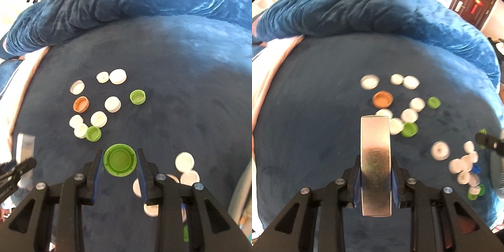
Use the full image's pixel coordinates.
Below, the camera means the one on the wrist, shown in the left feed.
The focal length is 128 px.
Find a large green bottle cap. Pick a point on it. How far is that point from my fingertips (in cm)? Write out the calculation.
Where the fingertips would meet: at (119, 157), depth ≈ 12.9 cm
Large green bottle cap: at (120, 162), depth ≈ 11.6 cm
Forward = object depth − fingertip depth = 11.6 − 12.9 = -1.3 cm
Right of the fingertips ≈ 0.1 cm
Down from the fingertips ≈ 0.1 cm
Straight-line distance = √(forward² + right² + down²) = √((-1.3)² + 0.1² + 0.1²) = 1.3 cm
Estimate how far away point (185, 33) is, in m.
0.279
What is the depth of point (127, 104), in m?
0.252
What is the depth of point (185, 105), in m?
0.210
